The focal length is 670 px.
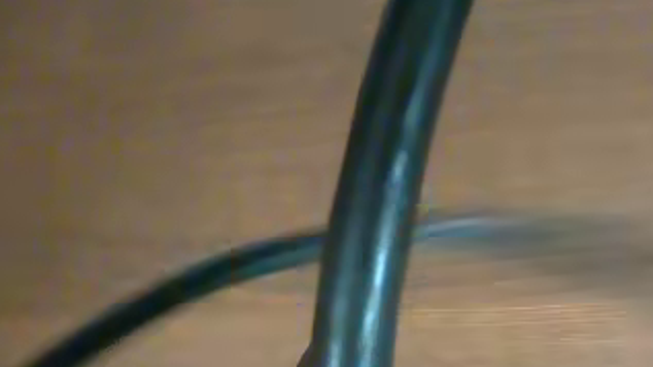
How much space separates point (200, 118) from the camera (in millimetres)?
456

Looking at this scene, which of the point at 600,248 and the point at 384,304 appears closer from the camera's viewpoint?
the point at 384,304

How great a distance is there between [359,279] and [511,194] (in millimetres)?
354

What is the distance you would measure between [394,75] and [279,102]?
0.389 metres

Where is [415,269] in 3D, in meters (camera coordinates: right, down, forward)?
(0.054, 0.051, 0.403)

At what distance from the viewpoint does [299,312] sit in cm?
41.4

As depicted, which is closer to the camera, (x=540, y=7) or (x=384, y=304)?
(x=384, y=304)

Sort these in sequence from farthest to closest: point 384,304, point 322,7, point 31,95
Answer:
point 31,95 > point 322,7 > point 384,304

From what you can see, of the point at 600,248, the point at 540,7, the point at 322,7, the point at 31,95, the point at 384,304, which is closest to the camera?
the point at 384,304

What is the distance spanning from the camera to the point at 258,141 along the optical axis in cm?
44.4

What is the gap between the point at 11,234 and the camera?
0.472 metres

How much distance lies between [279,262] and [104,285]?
119mm

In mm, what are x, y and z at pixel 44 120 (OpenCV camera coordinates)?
(-200, -45, 484)

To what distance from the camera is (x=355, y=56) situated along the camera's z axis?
0.439m

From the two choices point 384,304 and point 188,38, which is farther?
point 188,38

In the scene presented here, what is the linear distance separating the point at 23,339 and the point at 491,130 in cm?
33.1

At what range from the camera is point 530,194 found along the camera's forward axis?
396 millimetres

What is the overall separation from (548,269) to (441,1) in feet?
1.156

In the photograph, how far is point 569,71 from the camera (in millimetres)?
405

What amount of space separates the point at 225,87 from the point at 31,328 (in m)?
0.203

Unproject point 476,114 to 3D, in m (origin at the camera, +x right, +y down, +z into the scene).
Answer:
(0.094, -0.043, 0.414)

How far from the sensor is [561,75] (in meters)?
0.406

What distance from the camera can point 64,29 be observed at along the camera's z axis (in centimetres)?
49.6
